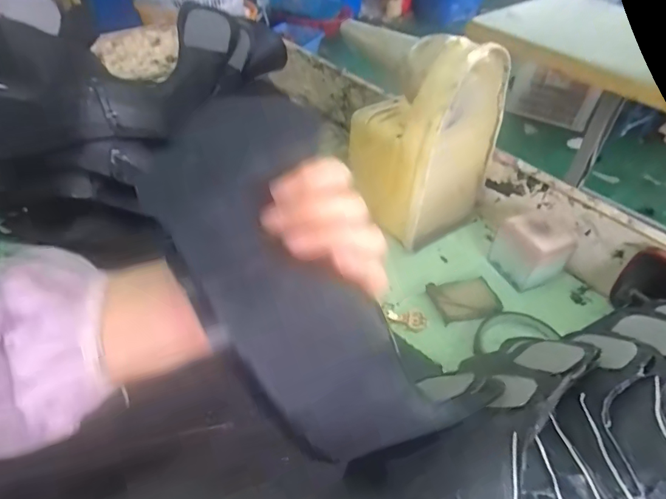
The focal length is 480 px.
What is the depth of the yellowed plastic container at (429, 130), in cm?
50.3
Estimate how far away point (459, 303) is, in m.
0.463
